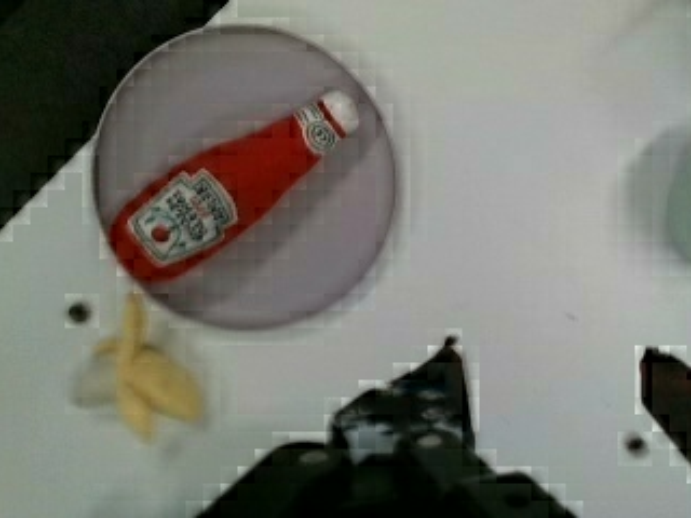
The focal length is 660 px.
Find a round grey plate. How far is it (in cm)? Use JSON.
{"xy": [229, 78], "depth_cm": 52.5}
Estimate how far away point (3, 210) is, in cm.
122.7
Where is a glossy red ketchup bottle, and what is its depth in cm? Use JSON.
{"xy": [219, 191], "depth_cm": 49.4}
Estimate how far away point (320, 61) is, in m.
0.532
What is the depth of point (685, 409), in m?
0.156
